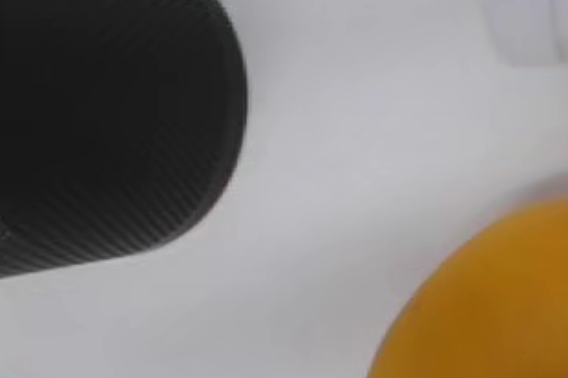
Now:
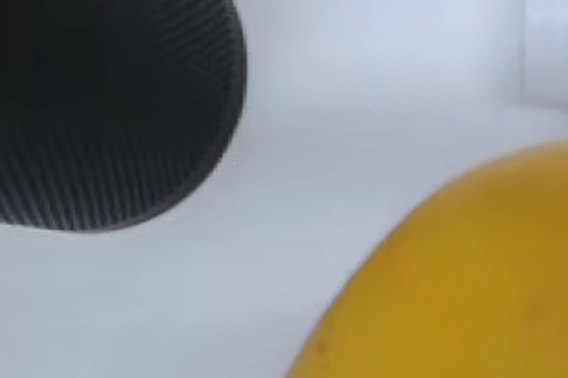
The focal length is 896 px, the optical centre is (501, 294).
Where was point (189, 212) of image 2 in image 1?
[213, 229]
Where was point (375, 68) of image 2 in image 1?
[362, 50]
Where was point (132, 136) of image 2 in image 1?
[129, 179]
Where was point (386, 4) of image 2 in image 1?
out of view
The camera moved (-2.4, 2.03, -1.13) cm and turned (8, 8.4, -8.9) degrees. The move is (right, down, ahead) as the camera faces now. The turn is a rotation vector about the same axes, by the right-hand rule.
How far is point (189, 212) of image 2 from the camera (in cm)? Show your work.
In image 1: (213, 229)
Lens distortion: small
Without the rotation = (213, 229) rotated by (-8, -8.4, 8.9) degrees = (66, 297)
Shift in x = 66 − 189 = -123 px
Pixels from centre = 66 − 501 = -435 px
Depth = (focal length × move right − pixels from centre × move ahead) / shift = (896 × (-2.4) − (-435) × (-1.13)) / (-123) = (-2150.4 − 491.55) / (-123) = -2641.95 / (-123) = 21.5 cm
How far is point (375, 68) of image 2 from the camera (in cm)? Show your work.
In image 1: (362, 50)
Lens distortion: small
Without the rotation = (362, 50) rotated by (-8, -8.4, 8.9) degrees = (260, 146)
Shift in x = 260 − 375 = -115 px
Pixels from centre = 260 − 501 = -241 px
Depth = (focal length × move right − pixels from centre × move ahead) / shift = (896 × (-2.4) − (-241) × (-1.13)) / (-115) = (-2150.4 − 272.33) / (-115) = -2422.73 / (-115) = 21.1 cm
